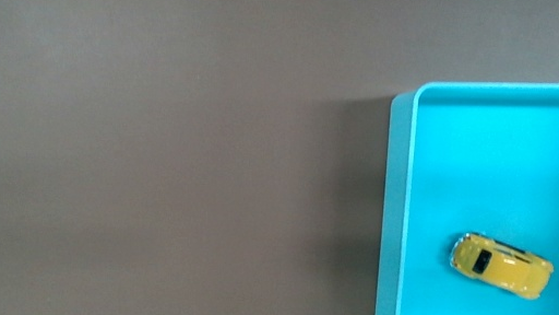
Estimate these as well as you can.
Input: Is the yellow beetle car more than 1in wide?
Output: Yep
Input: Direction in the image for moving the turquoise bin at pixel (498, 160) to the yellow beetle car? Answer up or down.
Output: Down
